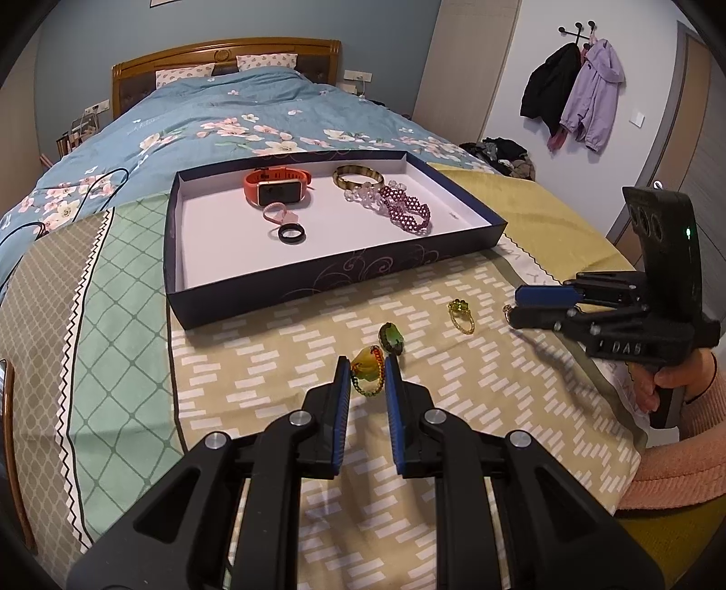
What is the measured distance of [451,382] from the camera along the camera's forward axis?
0.155 meters

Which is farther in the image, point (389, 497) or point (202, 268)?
point (202, 268)

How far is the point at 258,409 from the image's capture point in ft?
0.402

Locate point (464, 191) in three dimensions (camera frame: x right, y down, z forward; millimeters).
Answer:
(113, -115, 290)

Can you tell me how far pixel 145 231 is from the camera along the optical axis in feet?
0.640

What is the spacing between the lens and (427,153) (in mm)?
755

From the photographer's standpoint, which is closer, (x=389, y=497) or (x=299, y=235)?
(x=389, y=497)

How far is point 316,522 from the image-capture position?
90 mm

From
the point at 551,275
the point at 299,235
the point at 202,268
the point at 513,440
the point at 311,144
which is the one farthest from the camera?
the point at 311,144

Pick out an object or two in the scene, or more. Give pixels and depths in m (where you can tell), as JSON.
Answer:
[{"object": "bed", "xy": [253, 118], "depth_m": 0.709}, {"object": "amber ring", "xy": [368, 373]}]

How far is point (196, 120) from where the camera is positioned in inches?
23.27

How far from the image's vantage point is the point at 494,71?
1370mm

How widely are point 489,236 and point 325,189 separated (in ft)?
0.584

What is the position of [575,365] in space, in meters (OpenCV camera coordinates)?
(0.173, 0.060, 0.177)

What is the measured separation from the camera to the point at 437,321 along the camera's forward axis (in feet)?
0.613

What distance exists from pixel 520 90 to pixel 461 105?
1.904ft

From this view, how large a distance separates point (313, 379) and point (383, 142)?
2.675 ft

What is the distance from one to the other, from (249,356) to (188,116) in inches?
35.35
